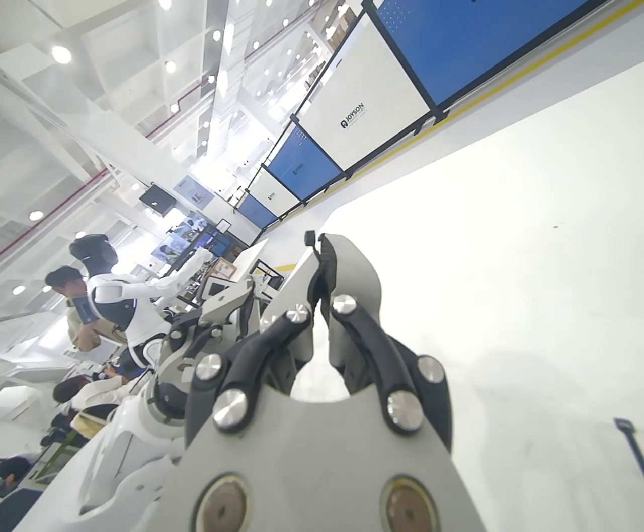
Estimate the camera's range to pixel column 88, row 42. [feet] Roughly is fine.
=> 8 feet.
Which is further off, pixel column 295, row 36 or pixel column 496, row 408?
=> Pixel column 295, row 36.
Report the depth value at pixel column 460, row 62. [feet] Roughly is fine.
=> 6 feet.
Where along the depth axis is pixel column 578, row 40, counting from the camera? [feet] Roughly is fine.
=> 5 feet.
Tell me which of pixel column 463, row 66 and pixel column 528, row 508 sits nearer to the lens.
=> Pixel column 528, row 508.
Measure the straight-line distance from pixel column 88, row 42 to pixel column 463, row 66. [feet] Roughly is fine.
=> 13 feet.
